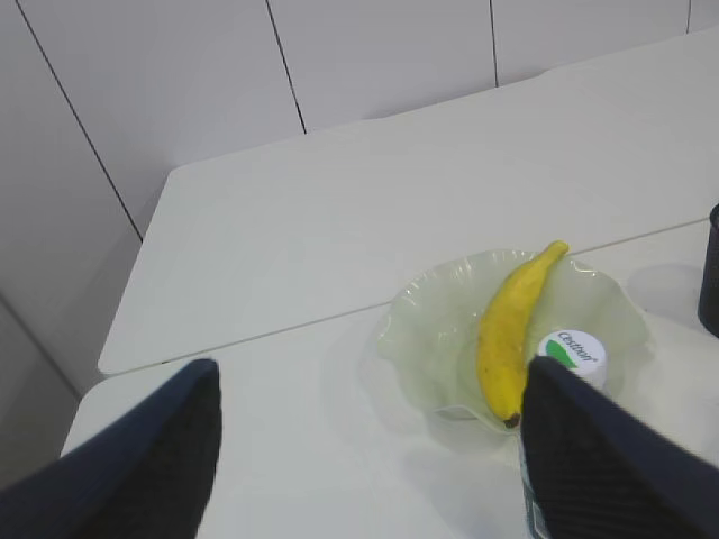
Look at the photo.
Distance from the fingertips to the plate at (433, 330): 42.3 centimetres.
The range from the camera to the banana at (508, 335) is 47.3 centimetres.
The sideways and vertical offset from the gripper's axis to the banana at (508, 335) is 12.2 centimetres to the right and 16.4 centimetres down.
